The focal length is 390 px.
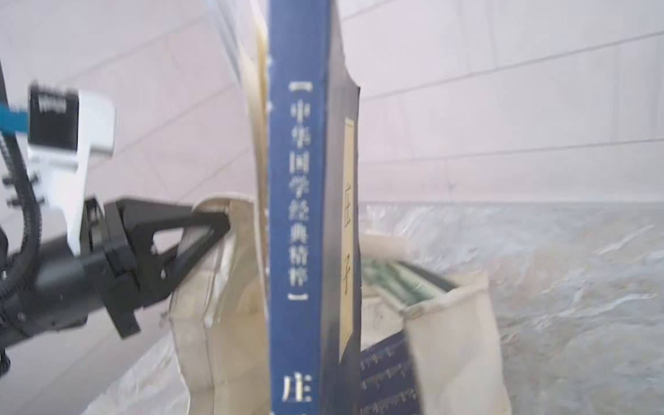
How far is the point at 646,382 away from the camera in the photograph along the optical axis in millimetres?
361

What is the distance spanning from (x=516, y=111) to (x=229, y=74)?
0.591 meters

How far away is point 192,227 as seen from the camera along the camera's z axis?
0.297 meters

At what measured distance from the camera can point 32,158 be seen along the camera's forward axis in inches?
8.06

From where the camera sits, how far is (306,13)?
0.072 metres

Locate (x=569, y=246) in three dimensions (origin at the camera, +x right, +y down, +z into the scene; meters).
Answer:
(0.304, 0.051, 0.533)

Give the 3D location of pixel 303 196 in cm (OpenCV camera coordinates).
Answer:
(-0.6, -0.2, 8.0)

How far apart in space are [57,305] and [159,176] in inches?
22.46

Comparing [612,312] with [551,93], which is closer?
[612,312]

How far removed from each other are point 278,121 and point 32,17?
758 millimetres

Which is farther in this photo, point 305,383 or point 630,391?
point 630,391

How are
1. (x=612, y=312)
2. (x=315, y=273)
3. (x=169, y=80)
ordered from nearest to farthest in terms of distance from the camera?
(x=315, y=273)
(x=612, y=312)
(x=169, y=80)

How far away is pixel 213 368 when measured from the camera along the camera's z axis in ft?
1.013

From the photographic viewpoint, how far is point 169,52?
2.557ft

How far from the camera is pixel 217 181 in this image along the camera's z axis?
0.875m

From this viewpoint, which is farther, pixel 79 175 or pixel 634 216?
pixel 634 216

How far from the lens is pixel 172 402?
0.534 meters

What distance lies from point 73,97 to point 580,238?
1.905 ft

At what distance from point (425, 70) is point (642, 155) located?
1.016ft

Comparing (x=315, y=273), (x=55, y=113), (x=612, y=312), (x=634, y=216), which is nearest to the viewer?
(x=315, y=273)

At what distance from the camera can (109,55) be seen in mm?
692

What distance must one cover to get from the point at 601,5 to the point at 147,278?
1.874 ft

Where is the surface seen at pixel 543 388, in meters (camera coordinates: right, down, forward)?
(0.203, 0.166, 0.384)
